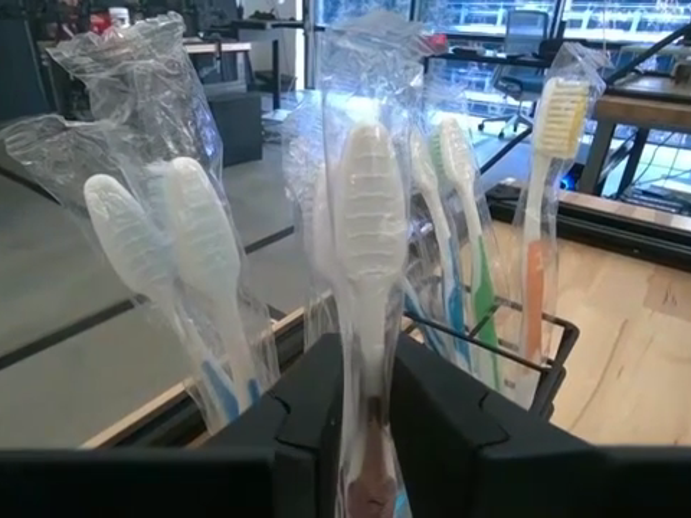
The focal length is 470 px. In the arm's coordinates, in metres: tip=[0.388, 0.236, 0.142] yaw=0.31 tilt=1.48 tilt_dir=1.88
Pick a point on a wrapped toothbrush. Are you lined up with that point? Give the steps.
Wrapped toothbrush: pixel (367, 230)
Going straight down, the gripper lands at: (367, 344)
Error right in the picture ≈ -0.002 m
Error up in the picture ≈ 0.001 m
Picture right, in the arm's axes = (cos(yaw), sin(yaw)) = (cos(0.31), sin(0.31)) = (0.952, 0.305)
Picture up, in the arm's axes = (-sin(yaw), cos(yaw)) = (-0.305, 0.952)
Move = error right × picture right + error up × picture up = -0.002 × (0.952, 0.305) + 0.001 × (-0.305, 0.952) = (-0.002, 0.000) m
New position = tip + move = (0.388, 0.236) + (-0.002, 0.000) = (0.386, 0.236) m
Length of the move = √((-0.002)² + 0.000²) = 0.002 m
Lined up (within 0.02 m)? 0.002 < 0.02, so yes
